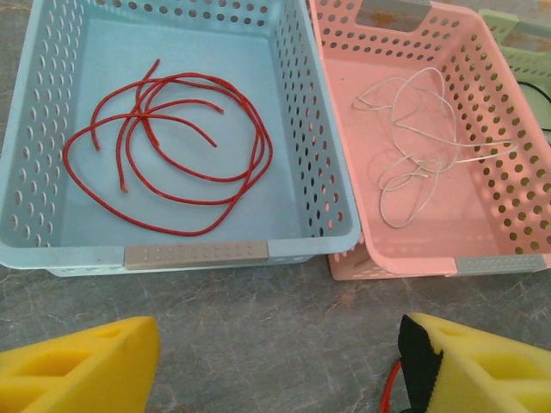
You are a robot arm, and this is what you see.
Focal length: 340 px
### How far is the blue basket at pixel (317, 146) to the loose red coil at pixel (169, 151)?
13 cm.

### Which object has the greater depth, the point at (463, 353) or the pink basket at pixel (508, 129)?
The pink basket at pixel (508, 129).

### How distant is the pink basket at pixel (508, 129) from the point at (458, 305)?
18 cm.

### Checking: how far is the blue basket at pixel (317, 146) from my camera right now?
27 cm.

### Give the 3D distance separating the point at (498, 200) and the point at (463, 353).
34 cm.

